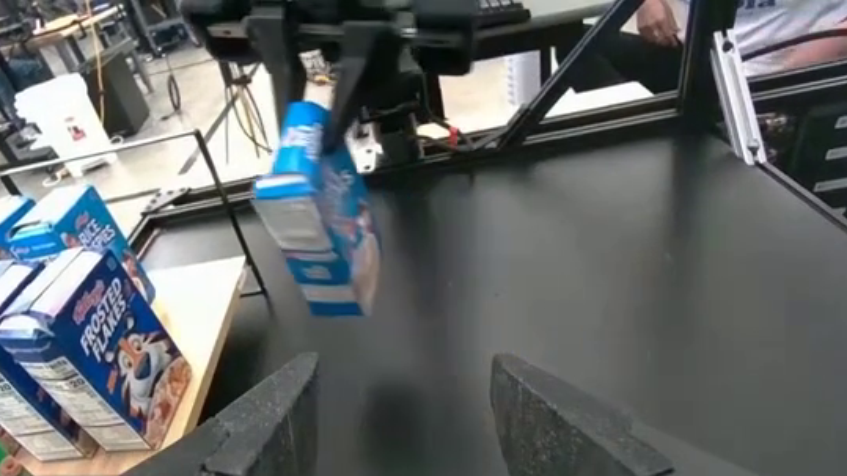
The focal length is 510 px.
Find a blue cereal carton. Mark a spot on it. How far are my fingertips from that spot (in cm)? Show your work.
Where the fingertips would meet: pixel (408, 374), depth ≈ 11.0 cm
Blue cereal carton: pixel (313, 205), depth ≈ 27.1 cm
Forward = object depth - fingertip depth = 27.1 - 11.0 = 16.1 cm
Right of the fingertips ≈ -3.5 cm
Down from the fingertips ≈ -6.2 cm
Straight-line distance = √(forward² + right² + down²) = √(16.1² + (-3.5)² + (-6.2)²) = 17.6 cm
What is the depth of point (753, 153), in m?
0.519
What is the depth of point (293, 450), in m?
0.080
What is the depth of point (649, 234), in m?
0.467
